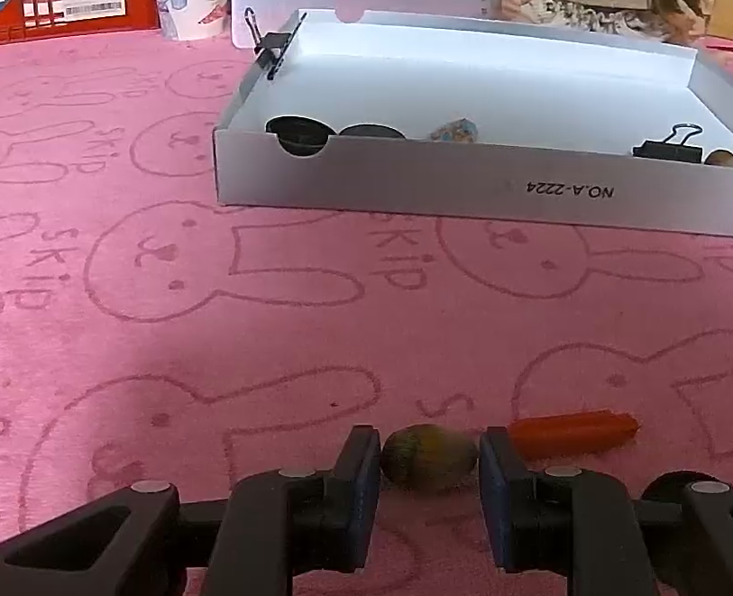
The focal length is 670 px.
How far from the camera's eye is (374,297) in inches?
9.29

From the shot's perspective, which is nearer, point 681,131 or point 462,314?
point 462,314

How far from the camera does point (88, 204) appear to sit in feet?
0.93

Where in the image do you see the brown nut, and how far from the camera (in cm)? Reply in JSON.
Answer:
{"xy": [429, 456], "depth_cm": 16.3}

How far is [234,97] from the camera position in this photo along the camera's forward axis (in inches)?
11.50

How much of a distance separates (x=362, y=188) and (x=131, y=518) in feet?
0.67

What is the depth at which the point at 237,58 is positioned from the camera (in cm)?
45.9

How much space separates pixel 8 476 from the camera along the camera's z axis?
0.544ft

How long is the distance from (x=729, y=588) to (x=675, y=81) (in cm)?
46.9

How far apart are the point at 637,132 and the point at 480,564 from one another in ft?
0.99

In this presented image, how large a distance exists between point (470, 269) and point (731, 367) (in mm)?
104

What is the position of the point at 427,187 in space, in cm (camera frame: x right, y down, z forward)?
(2.5, -4.5, 27.1)

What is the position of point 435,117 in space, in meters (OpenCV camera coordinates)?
(0.037, -0.100, 0.365)

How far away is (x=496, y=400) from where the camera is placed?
197 mm

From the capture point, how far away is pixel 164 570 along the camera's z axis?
3.37 inches

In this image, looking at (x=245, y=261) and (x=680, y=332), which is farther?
(x=245, y=261)

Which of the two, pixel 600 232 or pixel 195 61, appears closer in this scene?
pixel 600 232

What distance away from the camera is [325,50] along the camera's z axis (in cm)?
45.0
